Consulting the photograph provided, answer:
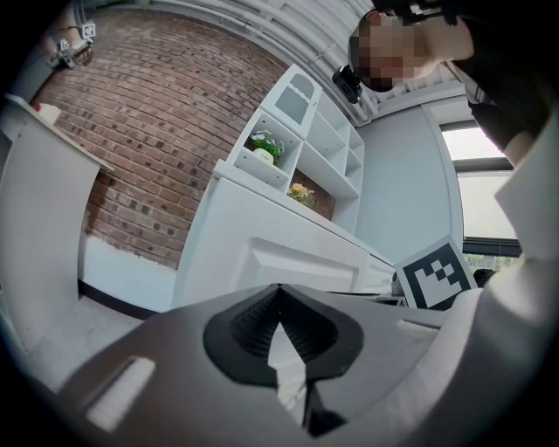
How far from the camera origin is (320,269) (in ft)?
0.75

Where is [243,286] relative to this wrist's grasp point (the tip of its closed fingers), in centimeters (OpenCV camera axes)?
(-5.6, 3.0, 4.3)

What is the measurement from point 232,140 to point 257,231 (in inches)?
33.42

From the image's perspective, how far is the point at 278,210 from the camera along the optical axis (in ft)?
0.57

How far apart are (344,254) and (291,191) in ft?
1.61

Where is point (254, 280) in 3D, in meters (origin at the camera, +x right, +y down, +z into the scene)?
(-0.034, 0.077, 0.159)

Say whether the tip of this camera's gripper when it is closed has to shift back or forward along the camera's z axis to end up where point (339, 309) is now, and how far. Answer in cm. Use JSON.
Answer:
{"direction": "back", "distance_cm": 5.7}

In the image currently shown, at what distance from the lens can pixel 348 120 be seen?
1.57 metres

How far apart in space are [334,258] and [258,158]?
0.49m

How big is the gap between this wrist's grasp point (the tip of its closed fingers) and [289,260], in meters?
0.08

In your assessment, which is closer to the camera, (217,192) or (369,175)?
(217,192)

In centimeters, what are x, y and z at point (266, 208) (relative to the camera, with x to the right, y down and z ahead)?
(-1.8, -1.6, 16.4)

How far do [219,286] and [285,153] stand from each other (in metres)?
0.78

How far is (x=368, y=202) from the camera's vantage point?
1.26 meters

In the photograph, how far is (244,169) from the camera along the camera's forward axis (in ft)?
2.15

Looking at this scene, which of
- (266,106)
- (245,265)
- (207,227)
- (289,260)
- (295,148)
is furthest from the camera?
(295,148)

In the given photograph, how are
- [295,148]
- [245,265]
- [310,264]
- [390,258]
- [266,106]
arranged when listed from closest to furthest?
1. [245,265]
2. [310,264]
3. [266,106]
4. [295,148]
5. [390,258]

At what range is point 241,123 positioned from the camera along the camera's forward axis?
771mm

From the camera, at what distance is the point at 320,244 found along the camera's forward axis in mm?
219

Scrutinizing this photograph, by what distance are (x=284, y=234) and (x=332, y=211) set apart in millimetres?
1259

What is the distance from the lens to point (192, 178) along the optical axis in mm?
641

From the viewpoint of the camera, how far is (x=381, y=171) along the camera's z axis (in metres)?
1.22

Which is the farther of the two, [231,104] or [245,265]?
[231,104]

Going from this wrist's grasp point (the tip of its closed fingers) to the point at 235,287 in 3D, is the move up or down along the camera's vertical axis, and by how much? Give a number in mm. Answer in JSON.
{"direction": "down", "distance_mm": 29}

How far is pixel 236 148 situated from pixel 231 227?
0.46 m

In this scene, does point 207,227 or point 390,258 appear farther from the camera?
point 390,258

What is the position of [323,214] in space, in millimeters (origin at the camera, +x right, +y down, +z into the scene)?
(415, -66, 1246)
